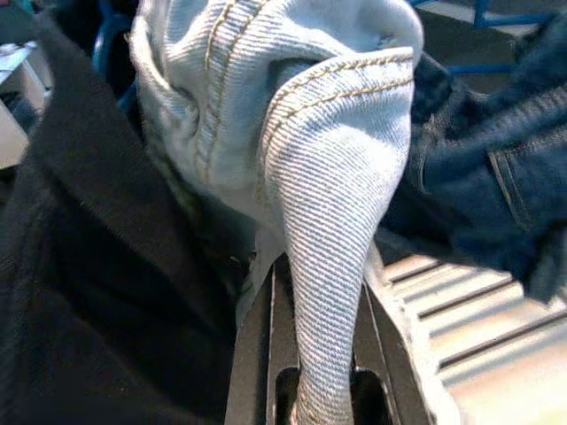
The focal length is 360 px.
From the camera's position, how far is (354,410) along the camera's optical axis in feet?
0.210

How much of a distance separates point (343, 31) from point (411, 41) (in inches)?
0.68

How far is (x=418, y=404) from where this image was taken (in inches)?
2.29

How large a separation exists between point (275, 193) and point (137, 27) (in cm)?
5.7

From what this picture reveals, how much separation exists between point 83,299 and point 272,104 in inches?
3.47

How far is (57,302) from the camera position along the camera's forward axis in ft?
0.339

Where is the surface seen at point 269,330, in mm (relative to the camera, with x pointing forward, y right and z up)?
(66, -3, -22)

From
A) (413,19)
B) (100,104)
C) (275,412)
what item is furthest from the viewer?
(100,104)

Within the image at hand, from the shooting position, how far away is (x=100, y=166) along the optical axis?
0.107m

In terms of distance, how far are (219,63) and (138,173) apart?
0.053 meters

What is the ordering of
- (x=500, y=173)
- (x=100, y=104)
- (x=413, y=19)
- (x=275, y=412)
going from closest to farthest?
(x=275, y=412)
(x=413, y=19)
(x=100, y=104)
(x=500, y=173)

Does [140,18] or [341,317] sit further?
[140,18]

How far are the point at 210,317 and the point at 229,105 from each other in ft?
0.260

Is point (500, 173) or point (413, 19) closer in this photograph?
point (413, 19)

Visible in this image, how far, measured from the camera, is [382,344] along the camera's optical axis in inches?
2.56

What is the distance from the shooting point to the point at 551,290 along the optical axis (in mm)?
321

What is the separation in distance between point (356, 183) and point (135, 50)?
0.209 feet

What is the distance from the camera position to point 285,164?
6.6 cm

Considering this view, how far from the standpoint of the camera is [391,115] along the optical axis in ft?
0.241

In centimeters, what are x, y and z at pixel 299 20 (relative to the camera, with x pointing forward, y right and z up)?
(7.0, 0.2, 3.6)

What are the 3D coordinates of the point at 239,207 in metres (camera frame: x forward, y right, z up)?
(0.099, -0.013, 0.000)

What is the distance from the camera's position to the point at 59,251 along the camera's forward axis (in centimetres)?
10.5
